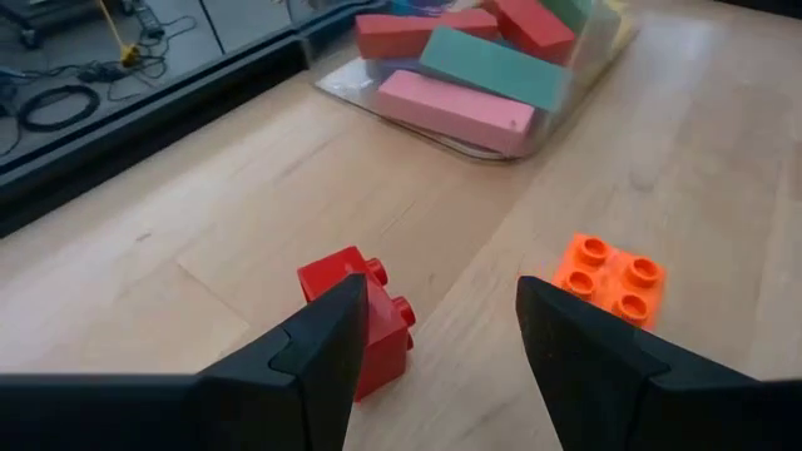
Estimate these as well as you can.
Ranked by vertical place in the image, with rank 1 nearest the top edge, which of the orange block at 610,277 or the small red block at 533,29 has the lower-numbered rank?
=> the small red block
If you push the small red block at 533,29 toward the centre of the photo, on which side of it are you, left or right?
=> right
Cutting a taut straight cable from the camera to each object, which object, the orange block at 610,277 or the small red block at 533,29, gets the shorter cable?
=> the orange block
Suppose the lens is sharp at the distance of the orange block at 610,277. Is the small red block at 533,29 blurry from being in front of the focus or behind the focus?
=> behind the focus
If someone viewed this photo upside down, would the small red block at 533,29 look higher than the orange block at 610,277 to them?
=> no
